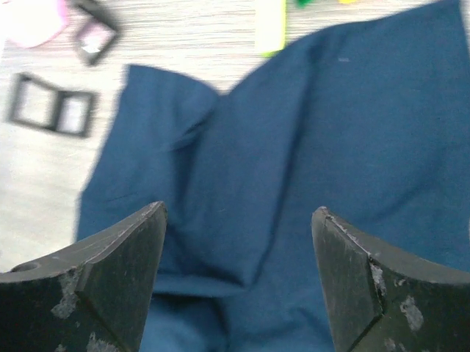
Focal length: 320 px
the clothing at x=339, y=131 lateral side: right
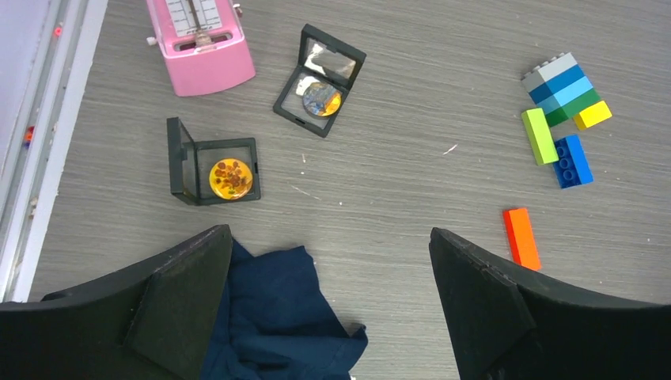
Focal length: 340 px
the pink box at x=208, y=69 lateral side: left
